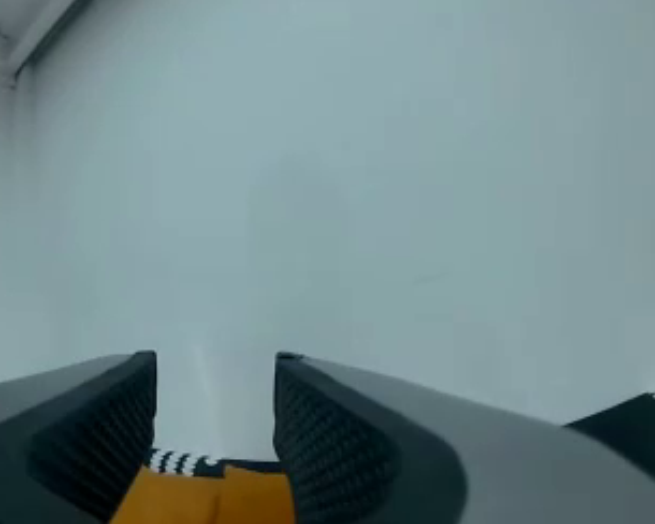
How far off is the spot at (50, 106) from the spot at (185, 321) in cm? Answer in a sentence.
It's about 144.8 cm.
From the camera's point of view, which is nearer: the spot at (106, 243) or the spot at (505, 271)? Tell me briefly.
the spot at (505, 271)
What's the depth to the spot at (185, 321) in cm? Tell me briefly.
Close to 90.1 cm.
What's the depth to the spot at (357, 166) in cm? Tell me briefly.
Looks like 76.1 cm.
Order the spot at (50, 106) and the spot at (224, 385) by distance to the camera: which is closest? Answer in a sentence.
The spot at (224, 385) is closer.
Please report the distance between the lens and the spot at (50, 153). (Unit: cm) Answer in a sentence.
It's 113.4 cm away.
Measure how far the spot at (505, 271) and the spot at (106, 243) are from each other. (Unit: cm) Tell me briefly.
120.2 cm
